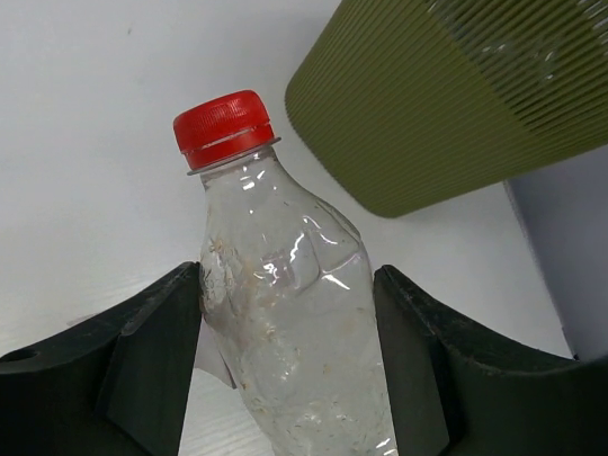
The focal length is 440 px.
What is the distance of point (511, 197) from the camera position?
2.002 feet

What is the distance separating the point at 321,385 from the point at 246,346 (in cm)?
3.2

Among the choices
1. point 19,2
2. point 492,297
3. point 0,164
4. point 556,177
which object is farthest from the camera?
point 556,177

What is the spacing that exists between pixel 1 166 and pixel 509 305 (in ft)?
1.774

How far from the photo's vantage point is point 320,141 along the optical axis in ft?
1.418

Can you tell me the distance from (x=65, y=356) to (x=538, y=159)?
0.326 metres

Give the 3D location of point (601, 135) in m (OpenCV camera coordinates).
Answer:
(0.192, -0.059, 0.278)

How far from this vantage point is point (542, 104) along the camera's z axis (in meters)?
0.278

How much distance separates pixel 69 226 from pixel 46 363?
0.947 ft

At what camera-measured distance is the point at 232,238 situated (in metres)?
0.144

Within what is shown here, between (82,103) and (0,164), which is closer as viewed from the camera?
(0,164)

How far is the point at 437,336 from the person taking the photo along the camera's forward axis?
3.33 inches

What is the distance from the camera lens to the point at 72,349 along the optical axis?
7.8 cm

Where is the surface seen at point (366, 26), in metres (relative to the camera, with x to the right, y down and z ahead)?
(0.047, -0.152, 0.329)

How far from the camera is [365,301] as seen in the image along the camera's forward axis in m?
0.150

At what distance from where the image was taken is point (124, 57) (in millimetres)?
385

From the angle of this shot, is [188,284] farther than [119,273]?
No

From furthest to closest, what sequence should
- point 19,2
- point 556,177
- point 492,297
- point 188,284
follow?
point 556,177
point 492,297
point 19,2
point 188,284

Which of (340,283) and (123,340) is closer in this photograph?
(123,340)

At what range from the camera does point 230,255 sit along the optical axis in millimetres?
144

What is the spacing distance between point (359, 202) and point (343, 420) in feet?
1.033

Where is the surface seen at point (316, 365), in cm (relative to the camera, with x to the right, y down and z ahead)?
(0.5, 4.8, 15.3)

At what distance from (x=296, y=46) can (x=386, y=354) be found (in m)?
0.433
